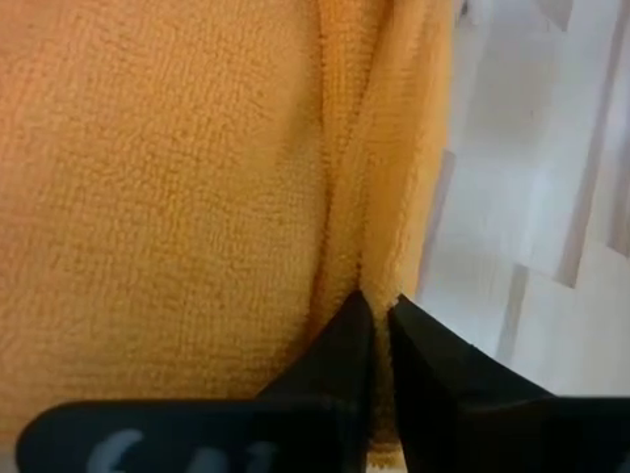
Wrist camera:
the depth at the spot at (x=71, y=360) in centimeters? A rough figure will do. 8 centimetres
Which of the spot at (x=364, y=202) and the spot at (x=4, y=137) is the camera farther from? the spot at (x=364, y=202)
Is the gap between the camera and the spot at (x=185, y=201) smaller than 6.5 centimetres? (Y/N) N
From where the camera is, is the spot at (x=51, y=314) the more distant one compared to the spot at (x=550, y=201)? (Y/N) N
How far does the camera sit from the spot at (x=294, y=34) in centimeters? A rough figure will do. 11 centimetres
what is distance between the spot at (x=51, y=314) and the spot at (x=294, y=34)
Answer in centimeters. A rough figure will do. 8 centimetres
